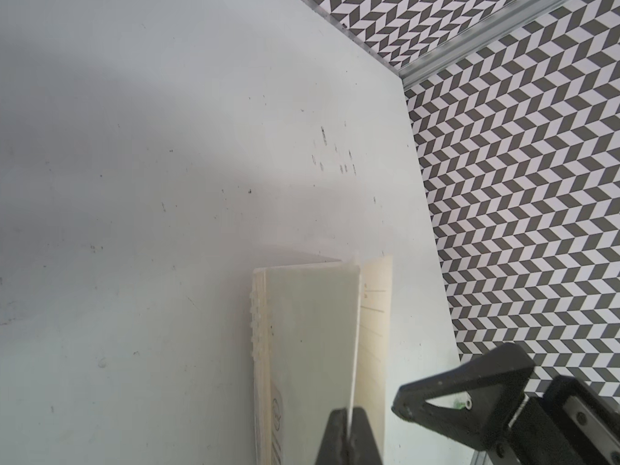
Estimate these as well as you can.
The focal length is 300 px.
In camera coordinates, point x=51, y=139 has a depth of 16.6 centimetres.
Comparing point x=413, y=248 with point x=275, y=96, the nearer to the camera is point x=275, y=96.
Of point x=52, y=407 and point x=157, y=91, nearest the camera position is point x=52, y=407.
The distance between the lens and point x=181, y=209 is 21.4 centimetres.
The distance from the camera to point x=70, y=18 comes out to 18.4 centimetres.
The real-world distance between point x=413, y=248 and point x=52, y=407 is approximately 49.1 centimetres.
